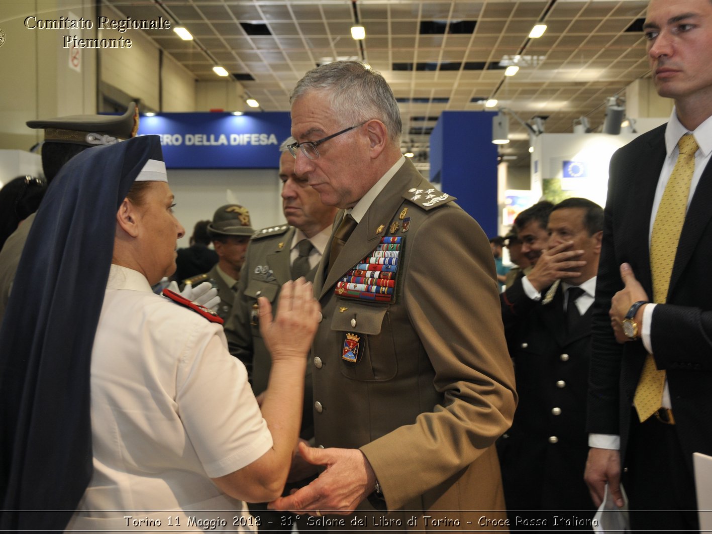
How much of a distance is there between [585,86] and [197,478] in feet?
46.8

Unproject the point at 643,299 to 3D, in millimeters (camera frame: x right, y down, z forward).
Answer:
(710, 79, 1484)

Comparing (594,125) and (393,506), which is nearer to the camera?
(393,506)

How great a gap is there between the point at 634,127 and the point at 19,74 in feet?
24.6

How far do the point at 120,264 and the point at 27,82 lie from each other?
18.5ft

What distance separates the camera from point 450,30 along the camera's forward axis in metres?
10.1

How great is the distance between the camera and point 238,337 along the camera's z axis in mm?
2880

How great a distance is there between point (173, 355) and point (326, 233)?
169 cm

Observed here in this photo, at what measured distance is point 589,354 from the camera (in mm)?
2222

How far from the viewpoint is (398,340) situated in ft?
4.78

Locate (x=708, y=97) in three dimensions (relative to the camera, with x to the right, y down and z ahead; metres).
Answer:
(0.85, -0.41, 1.45)

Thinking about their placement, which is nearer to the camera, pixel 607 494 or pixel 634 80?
pixel 607 494

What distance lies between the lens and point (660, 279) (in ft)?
4.97

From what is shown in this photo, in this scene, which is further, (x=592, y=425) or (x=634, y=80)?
(x=634, y=80)

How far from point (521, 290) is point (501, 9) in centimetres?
802

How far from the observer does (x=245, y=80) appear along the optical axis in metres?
13.5

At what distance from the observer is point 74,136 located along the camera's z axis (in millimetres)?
1926

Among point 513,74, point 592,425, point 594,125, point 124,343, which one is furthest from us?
point 594,125

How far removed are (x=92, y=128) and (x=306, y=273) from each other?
3.65 feet

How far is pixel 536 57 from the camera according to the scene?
11.5 metres

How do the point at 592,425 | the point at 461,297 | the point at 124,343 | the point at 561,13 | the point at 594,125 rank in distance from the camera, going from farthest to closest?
the point at 594,125 → the point at 561,13 → the point at 592,425 → the point at 461,297 → the point at 124,343

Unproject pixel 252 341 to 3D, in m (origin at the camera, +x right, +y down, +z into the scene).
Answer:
(-0.49, 0.35, 2.89)

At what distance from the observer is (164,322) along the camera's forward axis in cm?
119
